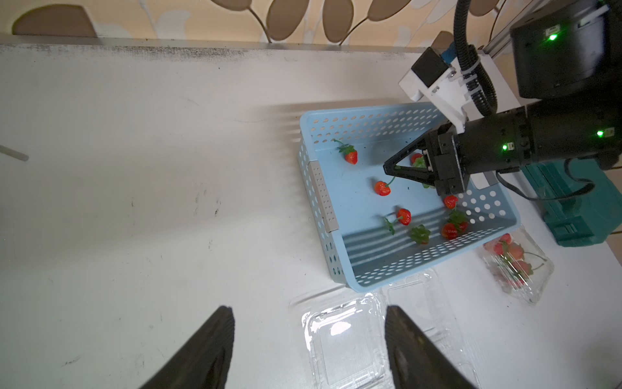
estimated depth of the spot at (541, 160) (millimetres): 221
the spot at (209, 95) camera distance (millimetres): 346
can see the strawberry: true
